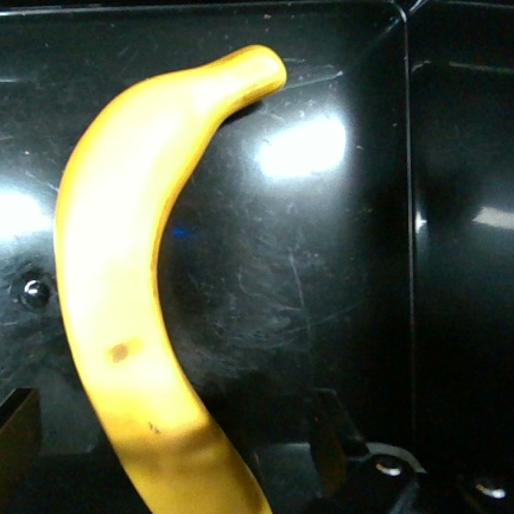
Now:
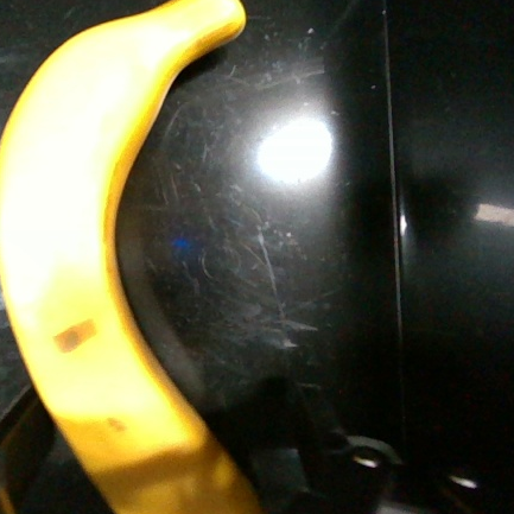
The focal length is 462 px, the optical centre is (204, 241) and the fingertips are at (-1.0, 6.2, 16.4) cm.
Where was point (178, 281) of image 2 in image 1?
[217, 295]
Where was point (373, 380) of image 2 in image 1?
[387, 384]
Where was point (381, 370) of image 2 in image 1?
[394, 376]
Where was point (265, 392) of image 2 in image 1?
[286, 396]
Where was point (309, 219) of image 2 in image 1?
[335, 241]
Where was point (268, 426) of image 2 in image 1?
[282, 424]
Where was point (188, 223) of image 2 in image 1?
[227, 244]
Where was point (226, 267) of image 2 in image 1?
[260, 284]
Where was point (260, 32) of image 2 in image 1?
[295, 74]
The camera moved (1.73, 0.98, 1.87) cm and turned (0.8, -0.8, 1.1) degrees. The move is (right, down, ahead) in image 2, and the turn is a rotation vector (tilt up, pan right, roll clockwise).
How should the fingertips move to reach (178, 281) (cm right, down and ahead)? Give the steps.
In image 1: (217, 295)
Lens distortion: small
Without the rotation = (217, 295) rotated by (-0.8, 0.8, -1.1) degrees = (225, 301)
Disparity in x = 225 - 178 = 47 px
Pixels from centre = 225 - 204 = 21 px
Depth = (focal length * move right - pixels from centre * move ahead) / disparity = (462 * 1.73 - 21 * 1.87) / 47 = (799.26 - 39.27) / 47 = 759.99 / 47 = 16.2 cm
Right of the camera = (x - centre x) * depth / focal length = (178 - 204) * 16.2 / 462 = -0.9 cm
Down from the camera = (y - centre y) * depth / focal length = (281 - 241) * 16.2 / 462 = 1.4 cm
From the fingertips = (right, down, depth) - fingertips = (-0.9, 1.4, 16.2) - (-1.0, 6.2, 16.4) = (0.1, -4.8, -0.2) cm
Is that point where the fingertips would close? no
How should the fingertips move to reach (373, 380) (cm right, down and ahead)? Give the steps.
In image 1: (387, 384)
Lens distortion: small
Without the rotation = (387, 384) rotated by (-0.8, 0.8, -1.1) degrees = (398, 388)
Disparity in x = 398 - 373 = 25 px
Pixels from centre = 398 - 204 = 194 px
Depth = (focal length * move right - pixels from centre * move ahead) / disparity = (462 * 1.73 - 194 * 1.87) / 25 = (799.26 - 362.78) / 25 = 436.48 / 25 = 17.5 cm
Right of the camera = (x - centre x) * depth / focal length = (373 - 204) * 17.5 / 462 = 6.4 cm
Down from the camera = (y - centre y) * depth / focal length = (380 - 241) * 17.5 / 462 = 5.3 cm
From the fingertips = (right, down, depth) - fingertips = (6.4, 5.3, 17.5) - (-1.0, 6.2, 16.4) = (7.4, -0.9, 1.1) cm
Is that point where the fingertips would close? no
